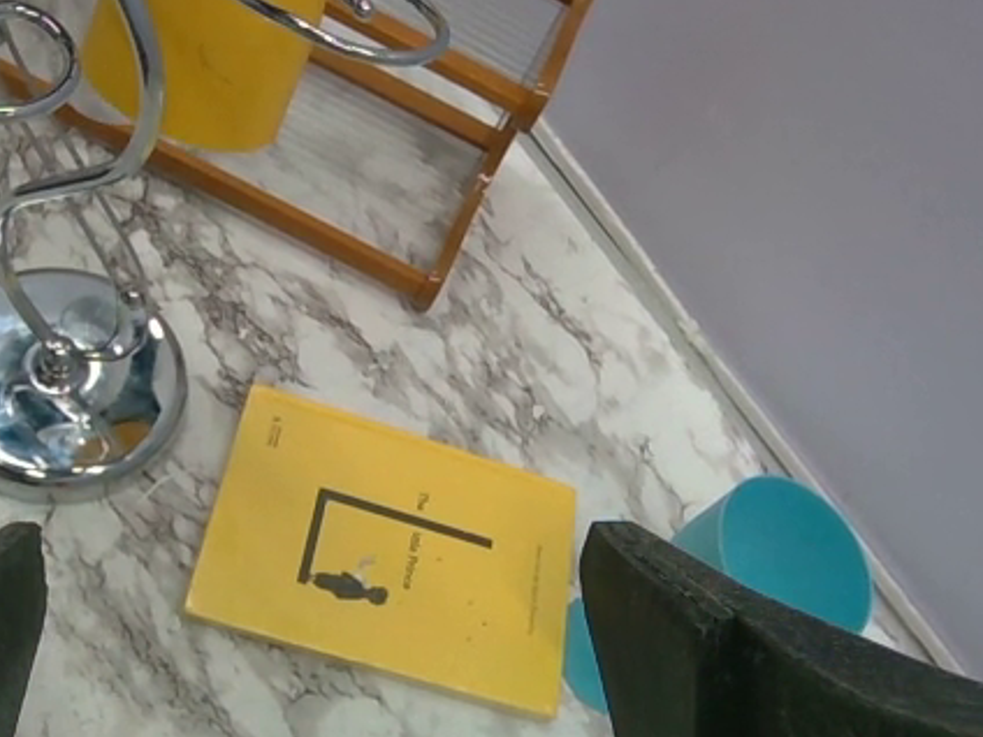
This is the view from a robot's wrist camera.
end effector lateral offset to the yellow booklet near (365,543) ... Right by 0.015 metres.
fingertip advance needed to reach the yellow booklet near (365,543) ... 0.200 metres.
